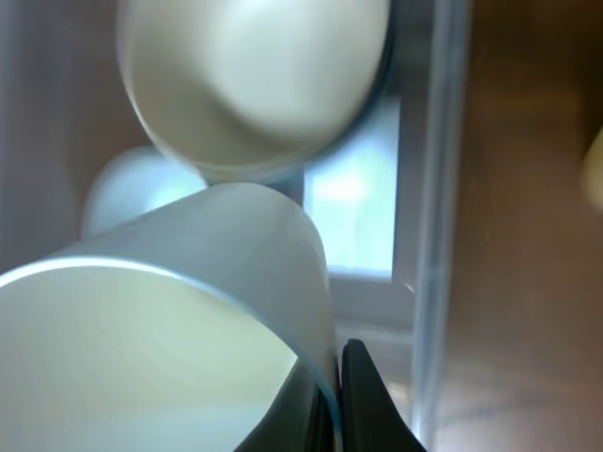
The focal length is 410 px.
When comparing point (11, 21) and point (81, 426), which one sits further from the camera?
point (11, 21)

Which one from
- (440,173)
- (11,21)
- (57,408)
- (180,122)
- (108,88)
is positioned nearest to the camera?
(57,408)

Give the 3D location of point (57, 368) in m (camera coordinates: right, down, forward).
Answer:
(-0.067, 0.040, 0.117)

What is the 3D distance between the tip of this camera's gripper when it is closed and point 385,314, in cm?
19.8

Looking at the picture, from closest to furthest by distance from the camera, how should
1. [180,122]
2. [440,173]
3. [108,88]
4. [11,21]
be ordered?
[180,122] < [440,173] < [108,88] < [11,21]

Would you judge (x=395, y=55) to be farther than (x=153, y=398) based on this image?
Yes

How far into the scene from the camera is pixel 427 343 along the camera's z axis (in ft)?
0.897

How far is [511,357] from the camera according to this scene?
253 millimetres

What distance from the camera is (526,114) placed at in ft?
0.816

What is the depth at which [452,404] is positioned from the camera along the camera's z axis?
26.7cm

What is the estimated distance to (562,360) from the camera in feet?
0.794

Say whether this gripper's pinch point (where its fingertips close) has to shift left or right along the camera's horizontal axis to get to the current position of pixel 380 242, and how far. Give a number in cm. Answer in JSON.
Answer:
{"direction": "right", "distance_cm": 4.8}

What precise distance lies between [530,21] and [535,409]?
0.248 m

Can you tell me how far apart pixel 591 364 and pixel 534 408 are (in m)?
0.044

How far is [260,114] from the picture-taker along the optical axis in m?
0.270

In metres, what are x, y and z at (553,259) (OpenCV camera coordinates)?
(0.158, 0.021, 0.244)

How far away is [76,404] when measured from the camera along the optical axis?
12.0 centimetres

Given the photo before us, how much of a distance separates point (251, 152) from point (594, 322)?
235mm

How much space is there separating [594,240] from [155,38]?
29.0 cm

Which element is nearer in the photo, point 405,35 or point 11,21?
point 405,35

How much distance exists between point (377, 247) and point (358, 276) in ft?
0.082

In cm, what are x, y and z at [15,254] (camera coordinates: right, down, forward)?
(-28.3, 2.8, 42.4)

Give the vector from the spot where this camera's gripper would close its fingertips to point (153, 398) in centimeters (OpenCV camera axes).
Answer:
(-5.4, 2.2, 4.1)

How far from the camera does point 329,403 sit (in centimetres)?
7.1

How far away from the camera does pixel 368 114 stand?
0.281 m

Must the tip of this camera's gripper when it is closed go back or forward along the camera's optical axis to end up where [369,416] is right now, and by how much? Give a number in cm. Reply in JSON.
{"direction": "back", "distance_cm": 3.2}

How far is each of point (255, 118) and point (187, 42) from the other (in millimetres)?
61
